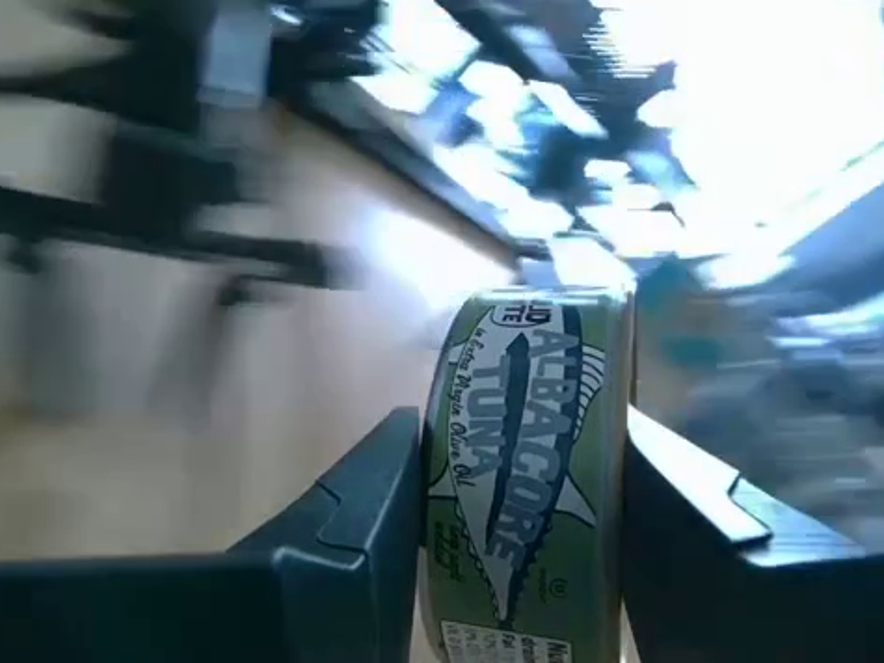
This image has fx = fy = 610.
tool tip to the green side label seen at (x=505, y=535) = 3 centimeters
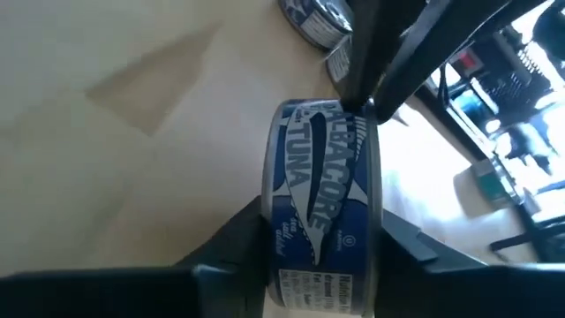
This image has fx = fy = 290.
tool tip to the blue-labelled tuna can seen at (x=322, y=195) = 3 centimeters
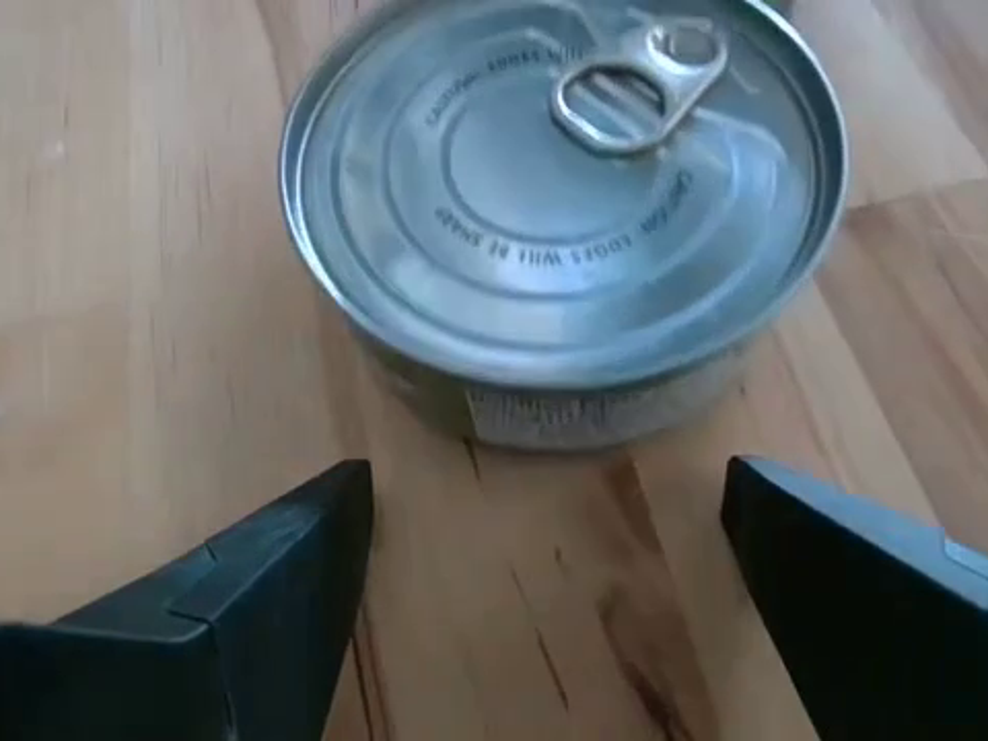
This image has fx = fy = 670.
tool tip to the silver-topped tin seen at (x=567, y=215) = 5 centimeters
